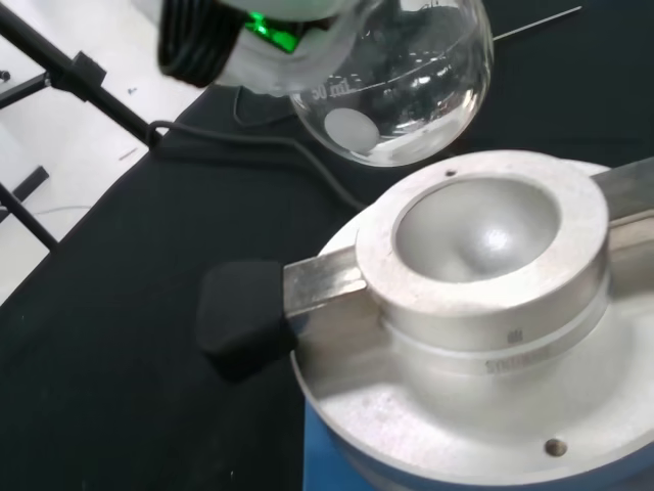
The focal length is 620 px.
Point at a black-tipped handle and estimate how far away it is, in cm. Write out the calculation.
Location: (243, 332)
Edges: (197, 329), (283, 312)
Span in pixels = sqrt((283 - 197)**2 + (329 - 312)**2) = 88 px
Physical span ~ 2.9 cm
Depth = focal length * physical span / span in pixels = 620 * 2.9 / 88 = 20.4 cm
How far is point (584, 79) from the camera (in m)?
0.456
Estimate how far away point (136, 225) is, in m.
0.502
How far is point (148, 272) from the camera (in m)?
0.449
